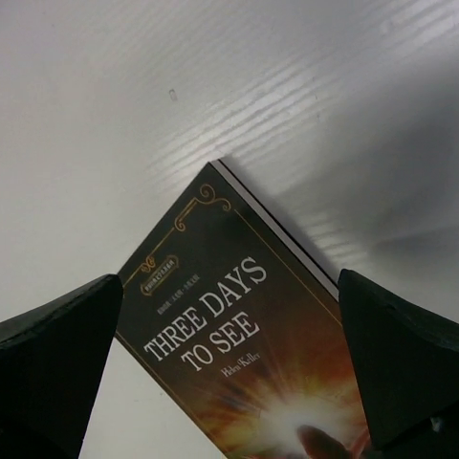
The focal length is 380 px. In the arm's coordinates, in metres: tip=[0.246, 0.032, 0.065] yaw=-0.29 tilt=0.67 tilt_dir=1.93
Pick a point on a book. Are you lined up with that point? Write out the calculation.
Book: pixel (240, 355)
Spot straight below the gripper: (259, 252)
Offset right in the image ~ -0.012 m
Offset up in the image ~ -0.064 m
Image right, in the arm's axes = (cos(yaw), sin(yaw)) = (cos(-0.29), sin(-0.29)) = (0.958, -0.286)
Image up, in the arm's axes = (-sin(yaw), cos(yaw)) = (0.286, 0.958)
Move = offset right * image right + offset up * image up = -0.012 * (0.958, -0.286) + (-0.064) * (0.286, 0.958) = (-0.030, -0.058) m
New position = tip + move = (0.246, 0.032) + (-0.030, -0.058) = (0.216, -0.026) m
Length of the move = sqrt((-0.030)**2 + (-0.058)**2) = 0.065 m
Lined up (within 0.02 m)? 0.065 >= 0.02, so no
